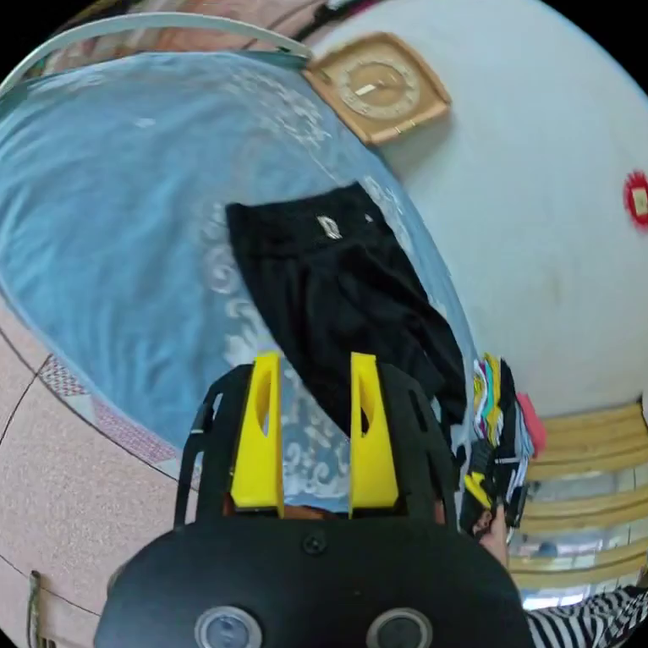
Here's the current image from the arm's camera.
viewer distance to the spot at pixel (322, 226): 31.3 cm
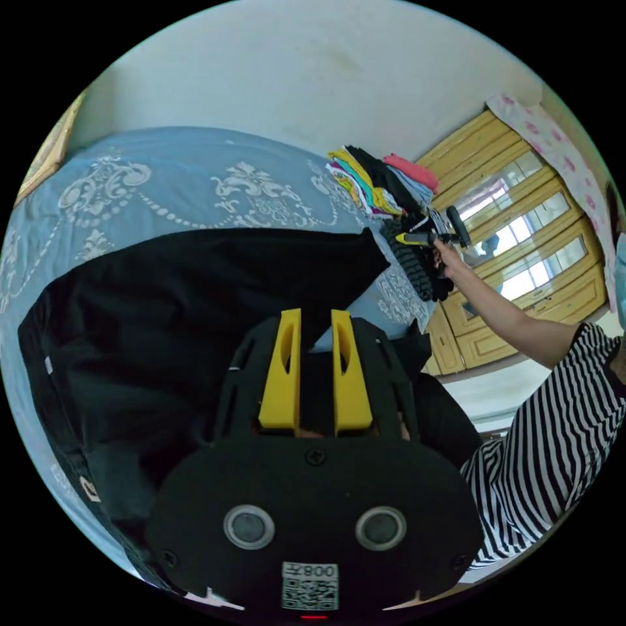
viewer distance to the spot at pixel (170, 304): 16.9 cm
